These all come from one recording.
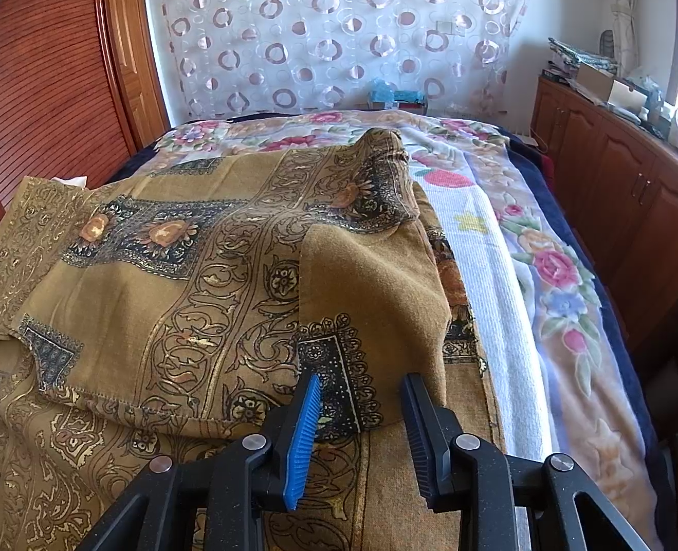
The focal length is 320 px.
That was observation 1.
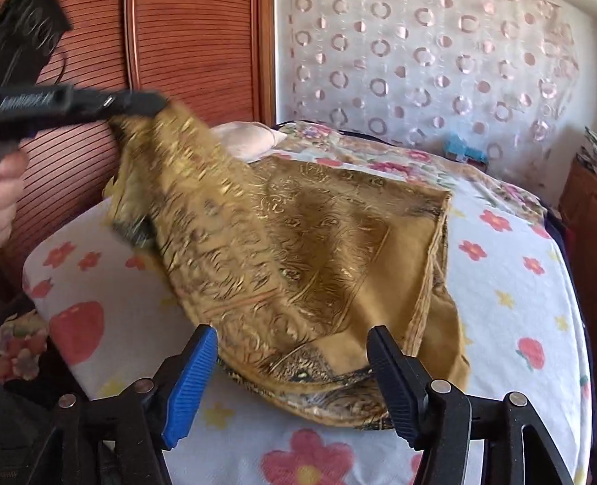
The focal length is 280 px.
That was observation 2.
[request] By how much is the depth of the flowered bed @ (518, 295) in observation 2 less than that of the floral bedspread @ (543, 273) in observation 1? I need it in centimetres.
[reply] 27.3
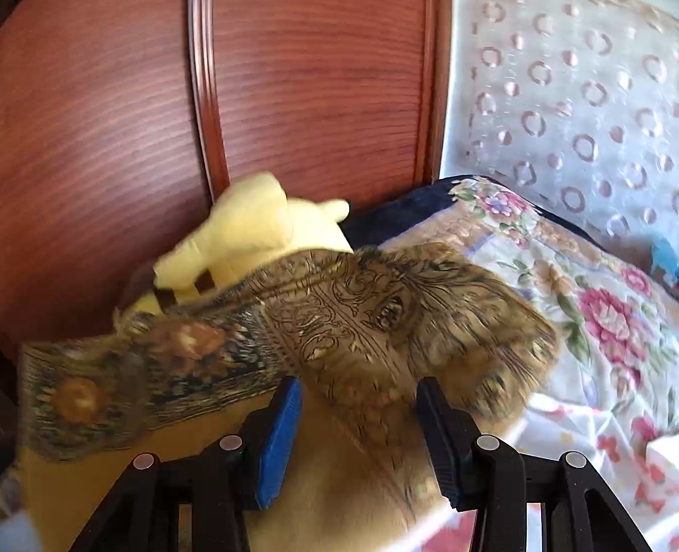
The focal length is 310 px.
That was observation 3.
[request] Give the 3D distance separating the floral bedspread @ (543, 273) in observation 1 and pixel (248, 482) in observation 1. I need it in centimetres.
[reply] 63.4
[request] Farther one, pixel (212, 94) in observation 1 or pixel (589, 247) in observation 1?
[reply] pixel (212, 94) in observation 1
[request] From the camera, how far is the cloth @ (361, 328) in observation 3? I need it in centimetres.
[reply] 14.3
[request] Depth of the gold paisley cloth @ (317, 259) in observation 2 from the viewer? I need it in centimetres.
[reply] 28.0
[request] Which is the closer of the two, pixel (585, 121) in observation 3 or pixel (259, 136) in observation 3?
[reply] pixel (259, 136) in observation 3
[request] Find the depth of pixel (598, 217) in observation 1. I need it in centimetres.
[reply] 104.5
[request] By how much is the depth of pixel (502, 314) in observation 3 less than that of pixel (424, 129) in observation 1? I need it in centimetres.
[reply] 95.7
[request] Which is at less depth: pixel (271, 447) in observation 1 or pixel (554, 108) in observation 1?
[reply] pixel (271, 447) in observation 1
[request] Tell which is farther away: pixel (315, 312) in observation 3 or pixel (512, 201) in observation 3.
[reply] pixel (512, 201) in observation 3
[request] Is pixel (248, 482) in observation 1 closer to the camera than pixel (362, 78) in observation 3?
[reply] Yes.
